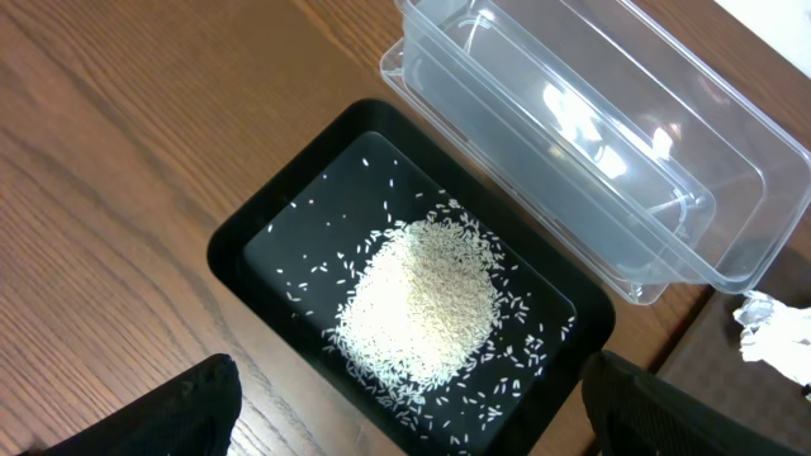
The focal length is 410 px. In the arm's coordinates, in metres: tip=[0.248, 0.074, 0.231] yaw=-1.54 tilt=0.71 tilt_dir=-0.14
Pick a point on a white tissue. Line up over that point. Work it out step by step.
White tissue: at (776, 336)
Where the gripper would land: (362, 343)
Error right in the image ≈ 0.340 m
Error up in the image ≈ 0.009 m
Image right, in the arm's axes = (cos(yaw), sin(yaw)) = (cos(-1.54), sin(-1.54)) = (0.031, -1.000)
Image up, in the arm's axes = (-sin(yaw), cos(yaw)) = (1.000, 0.031)
Move = error right * image right + error up * image up = 0.340 * (0.031, -1.000) + 0.009 * (1.000, 0.031) = (0.020, -0.340) m
Goal = tip + move = (0.248, 0.074) + (0.020, -0.340) = (0.268, -0.266) m
Length of the move = sqrt(0.020^2 + (-0.340)^2) = 0.341 m
Lined up already (within 0.02 m)? 0.341 >= 0.02, so no
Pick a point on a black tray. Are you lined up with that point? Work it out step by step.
Black tray: at (319, 228)
Where the gripper would land: (362, 343)
Error right in the image ≈ -0.039 m
Error up in the image ≈ 0.092 m
Image right, in the arm's axes = (cos(yaw), sin(yaw)) = (cos(-1.54), sin(-1.54)) = (0.031, -1.000)
Image up, in the arm's axes = (-sin(yaw), cos(yaw)) = (1.000, 0.031)
Move = error right * image right + error up * image up = -0.039 * (0.031, -1.000) + 0.092 * (1.000, 0.031) = (0.091, 0.042) m
Goal = tip + move = (0.248, 0.074) + (0.091, 0.042) = (0.339, 0.116) m
Length of the move = sqrt(0.091^2 + 0.042^2) = 0.100 m
Lined up (within 0.02 m)? 0.100 >= 0.02, so no
